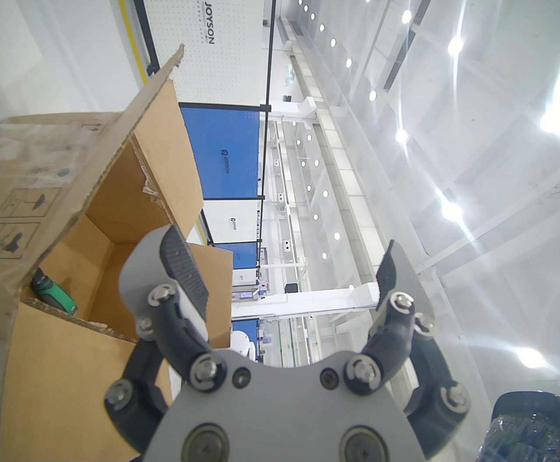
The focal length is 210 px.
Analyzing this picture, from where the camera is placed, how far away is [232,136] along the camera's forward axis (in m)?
2.459

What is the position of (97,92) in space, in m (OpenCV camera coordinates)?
(-1.176, -0.860, 1.211)

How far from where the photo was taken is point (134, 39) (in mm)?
1570

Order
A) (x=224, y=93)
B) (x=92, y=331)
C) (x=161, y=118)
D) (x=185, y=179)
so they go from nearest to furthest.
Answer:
(x=92, y=331)
(x=161, y=118)
(x=185, y=179)
(x=224, y=93)

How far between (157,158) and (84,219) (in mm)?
202

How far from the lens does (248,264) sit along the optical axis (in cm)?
551.8

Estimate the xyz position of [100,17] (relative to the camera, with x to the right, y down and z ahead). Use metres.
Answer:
(-1.177, -1.351, 1.152)

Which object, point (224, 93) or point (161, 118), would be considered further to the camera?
point (224, 93)

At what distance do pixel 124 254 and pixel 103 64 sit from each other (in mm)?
1612

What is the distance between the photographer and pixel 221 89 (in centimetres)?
202.6

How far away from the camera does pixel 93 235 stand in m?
0.397

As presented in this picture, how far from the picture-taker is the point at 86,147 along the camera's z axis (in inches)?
7.96

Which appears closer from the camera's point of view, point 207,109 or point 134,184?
point 134,184

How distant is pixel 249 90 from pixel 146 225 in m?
2.157

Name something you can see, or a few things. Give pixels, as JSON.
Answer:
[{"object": "green handle", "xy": [54, 294]}]

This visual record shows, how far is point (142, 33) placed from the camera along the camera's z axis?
159.7 cm

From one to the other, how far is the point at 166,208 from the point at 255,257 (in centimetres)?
484.6

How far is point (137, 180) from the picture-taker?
1.080ft
